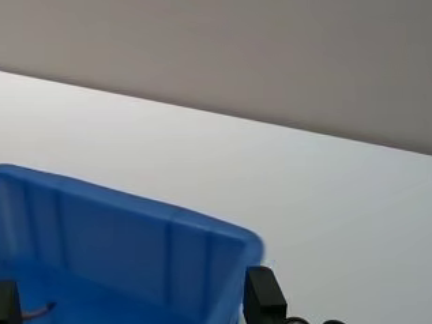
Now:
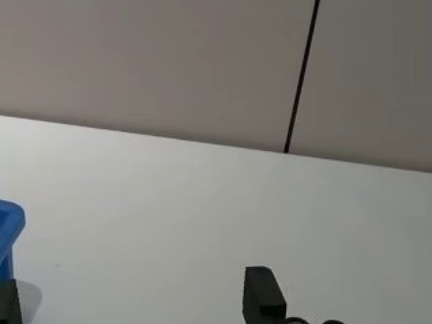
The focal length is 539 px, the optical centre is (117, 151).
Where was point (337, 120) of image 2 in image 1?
out of view
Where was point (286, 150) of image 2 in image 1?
out of view
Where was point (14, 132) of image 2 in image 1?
[216, 131]
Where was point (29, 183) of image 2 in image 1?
[238, 192]
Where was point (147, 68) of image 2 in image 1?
[384, 66]
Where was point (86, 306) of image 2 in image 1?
out of view
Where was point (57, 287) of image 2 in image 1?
out of view
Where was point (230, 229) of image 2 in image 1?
out of view
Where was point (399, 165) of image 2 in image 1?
out of view
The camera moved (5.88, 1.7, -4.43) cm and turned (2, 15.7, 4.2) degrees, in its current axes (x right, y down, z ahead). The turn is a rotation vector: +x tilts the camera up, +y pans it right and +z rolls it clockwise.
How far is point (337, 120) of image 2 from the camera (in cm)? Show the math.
In image 1: out of view, so can't triangulate
Estimated depth ≈ 51.4 cm
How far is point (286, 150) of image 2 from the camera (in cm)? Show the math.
In image 1: out of view, so can't triangulate
Estimated depth ≈ 54.0 cm
